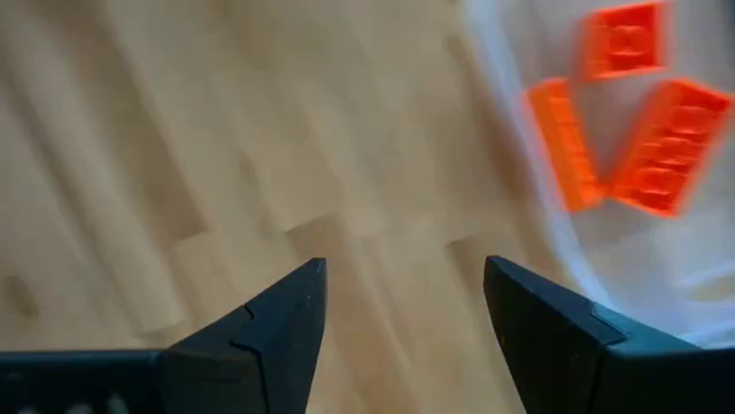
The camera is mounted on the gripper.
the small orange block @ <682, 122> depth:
18.6 centimetres
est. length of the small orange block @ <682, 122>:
6.5 centimetres
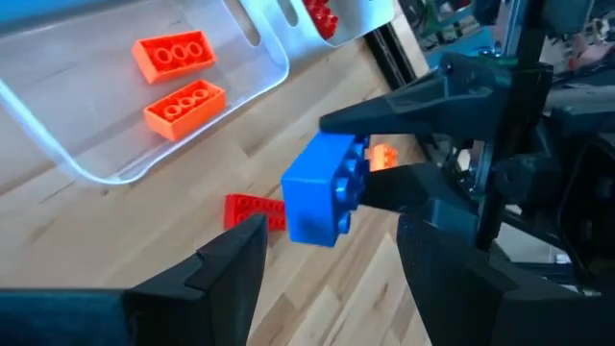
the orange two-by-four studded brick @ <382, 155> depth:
48.2 centimetres
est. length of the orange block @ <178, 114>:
7.2 centimetres
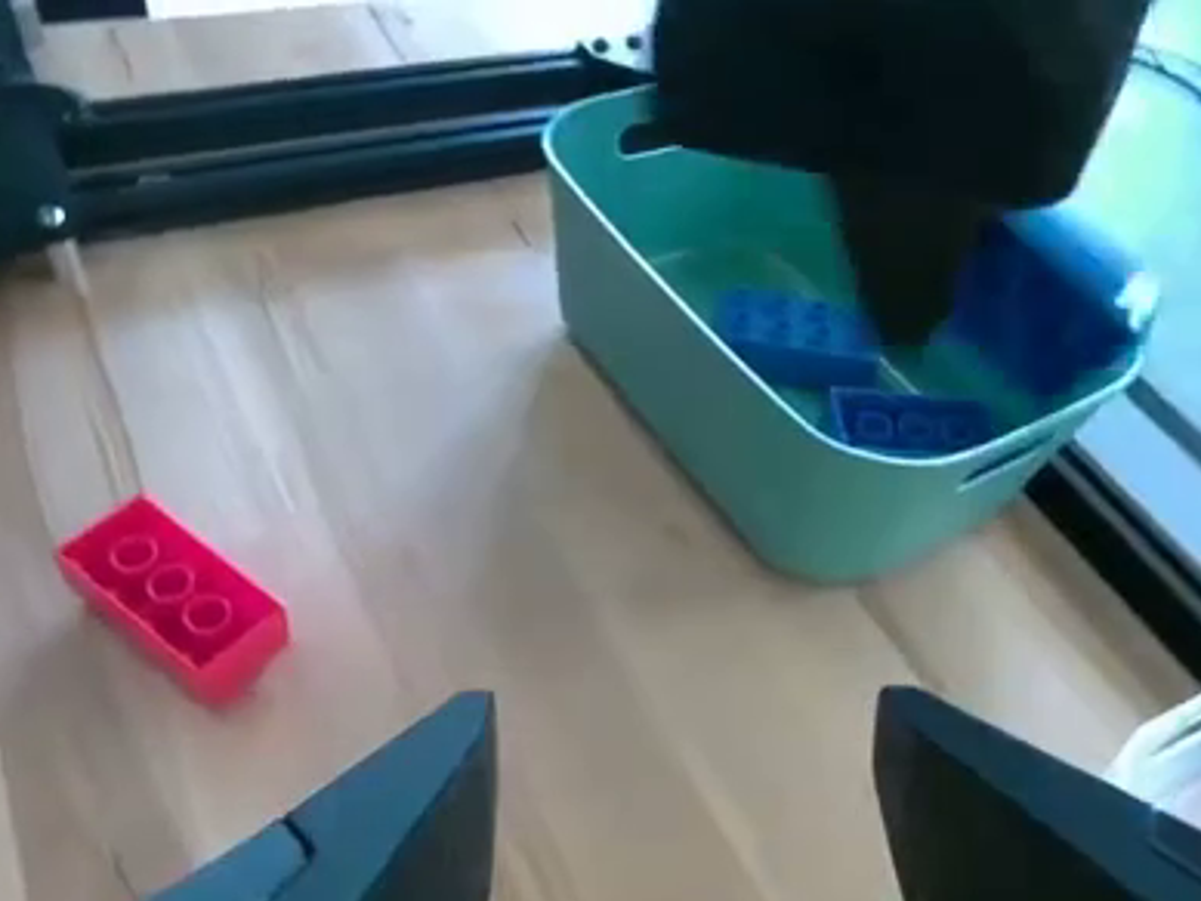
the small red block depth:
29.6 centimetres
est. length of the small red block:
6.9 centimetres
